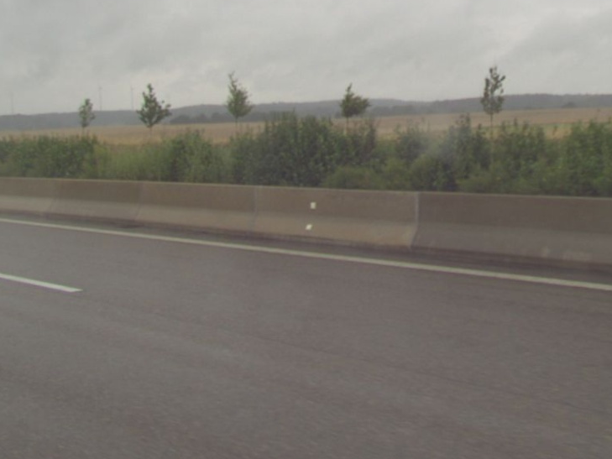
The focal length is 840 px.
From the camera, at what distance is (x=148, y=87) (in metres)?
61.6

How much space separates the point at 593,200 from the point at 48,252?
25.4 feet

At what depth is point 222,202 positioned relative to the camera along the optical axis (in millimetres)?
15086

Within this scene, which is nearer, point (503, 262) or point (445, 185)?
point (503, 262)

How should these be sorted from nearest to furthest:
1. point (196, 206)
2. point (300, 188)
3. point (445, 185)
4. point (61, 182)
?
point (445, 185) < point (300, 188) < point (196, 206) < point (61, 182)

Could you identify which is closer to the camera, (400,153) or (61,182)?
(400,153)

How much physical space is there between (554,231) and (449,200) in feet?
5.43

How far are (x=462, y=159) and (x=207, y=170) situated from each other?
19.9 feet

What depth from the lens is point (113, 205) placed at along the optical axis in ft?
57.7

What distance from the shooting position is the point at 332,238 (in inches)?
512

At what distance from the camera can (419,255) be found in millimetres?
11633

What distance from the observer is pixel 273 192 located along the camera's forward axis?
1421cm

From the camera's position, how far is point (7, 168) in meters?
21.6

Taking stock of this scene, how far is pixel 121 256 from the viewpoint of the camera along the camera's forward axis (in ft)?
39.8

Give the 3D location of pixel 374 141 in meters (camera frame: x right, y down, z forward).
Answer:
(1.14, -1.43, 13.80)

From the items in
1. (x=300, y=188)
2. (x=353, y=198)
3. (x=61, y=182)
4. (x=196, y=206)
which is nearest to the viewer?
(x=353, y=198)

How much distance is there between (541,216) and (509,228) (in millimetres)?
509

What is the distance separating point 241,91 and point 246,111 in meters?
1.39

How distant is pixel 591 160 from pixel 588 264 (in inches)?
57.2

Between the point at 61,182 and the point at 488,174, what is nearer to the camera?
the point at 488,174

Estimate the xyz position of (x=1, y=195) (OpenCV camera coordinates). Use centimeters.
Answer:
(-756, -87, 2144)

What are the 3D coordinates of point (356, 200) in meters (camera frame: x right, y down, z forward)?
(0.78, -0.43, 12.75)

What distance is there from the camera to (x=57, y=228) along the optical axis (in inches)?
670
